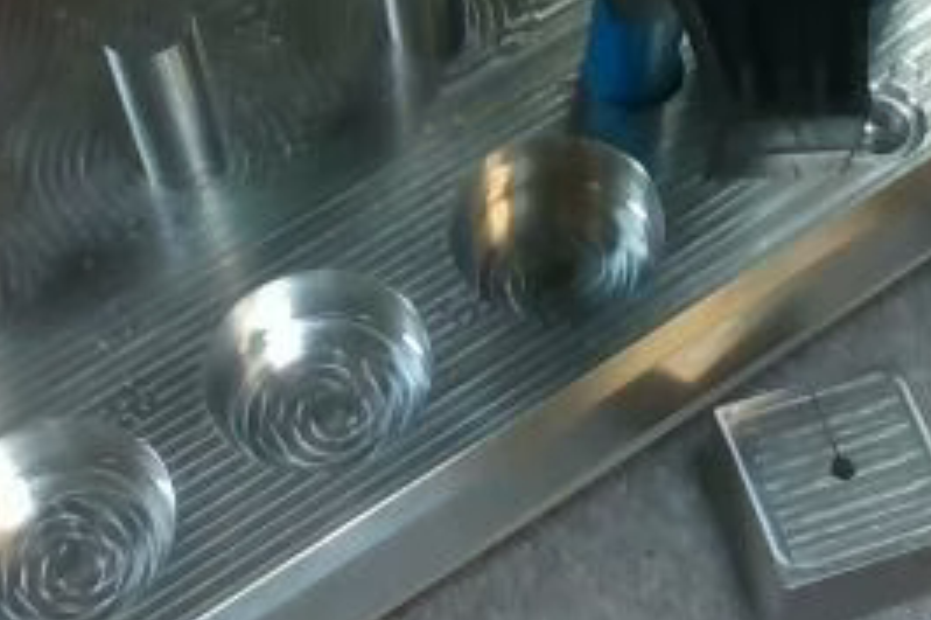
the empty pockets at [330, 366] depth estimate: 385 mm
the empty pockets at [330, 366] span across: 40 mm
